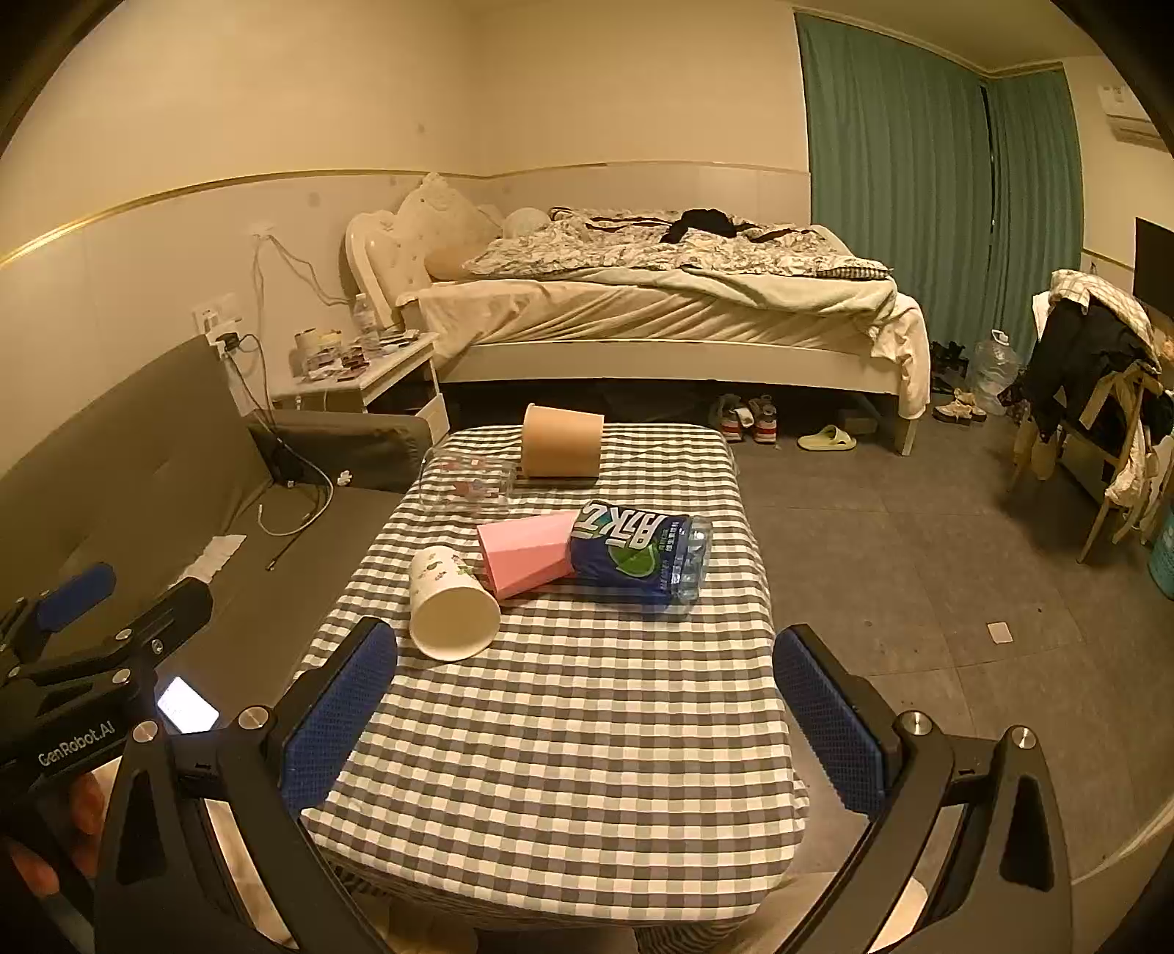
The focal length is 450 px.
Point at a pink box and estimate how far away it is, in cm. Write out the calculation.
Pixel: (523, 551)
Endpoints: (484, 563), (568, 548)
Span in the image = √((568 − 484)² + (563 − 548)²) = 85 px
Actual span ≈ 7.1 cm
Distance from the camera = focal length × actual span / span in the image = 450 × 7.1 / 85 = 37.6 cm
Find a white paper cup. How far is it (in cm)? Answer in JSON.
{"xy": [454, 624], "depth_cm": 32.5}
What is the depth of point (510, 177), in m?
2.395
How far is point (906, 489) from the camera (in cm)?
129.6
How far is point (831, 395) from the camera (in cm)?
174.7
